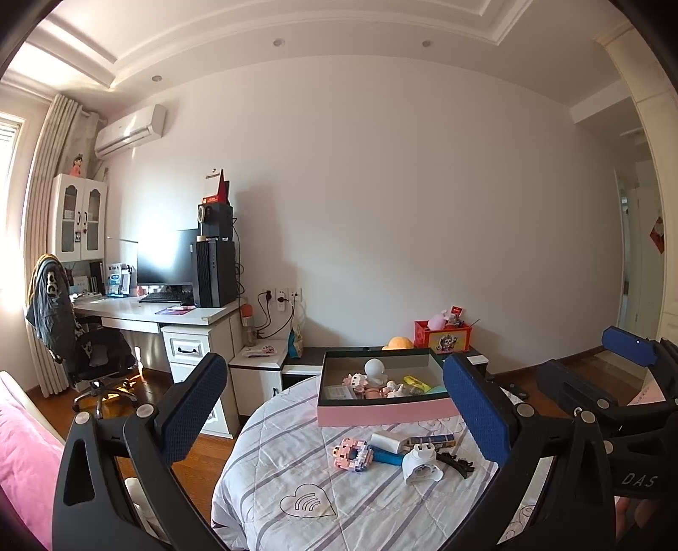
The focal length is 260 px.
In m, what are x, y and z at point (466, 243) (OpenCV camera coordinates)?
(0.914, -0.242, 1.617)

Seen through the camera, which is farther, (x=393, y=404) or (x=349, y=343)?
(x=349, y=343)

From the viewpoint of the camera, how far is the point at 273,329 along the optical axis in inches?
65.03

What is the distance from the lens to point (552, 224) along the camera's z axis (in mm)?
1585

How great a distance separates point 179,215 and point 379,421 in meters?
1.861

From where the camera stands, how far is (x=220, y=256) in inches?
53.26

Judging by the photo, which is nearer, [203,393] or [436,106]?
[203,393]

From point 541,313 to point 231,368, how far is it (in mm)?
2318

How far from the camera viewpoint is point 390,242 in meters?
1.625

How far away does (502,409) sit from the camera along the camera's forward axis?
0.211 feet

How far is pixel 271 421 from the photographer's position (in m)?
0.426

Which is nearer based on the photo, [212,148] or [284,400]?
[284,400]

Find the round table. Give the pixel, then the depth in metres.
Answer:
[271,479], 0.278 metres

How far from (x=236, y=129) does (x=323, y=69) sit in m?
0.818

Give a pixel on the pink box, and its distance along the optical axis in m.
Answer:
(384, 413), 0.417 m

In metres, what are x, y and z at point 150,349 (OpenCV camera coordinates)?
(-1.557, 0.603, 1.772)

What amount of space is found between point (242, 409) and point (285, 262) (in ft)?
3.119

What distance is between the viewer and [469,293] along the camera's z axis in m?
1.640

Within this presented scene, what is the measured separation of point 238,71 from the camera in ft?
5.045
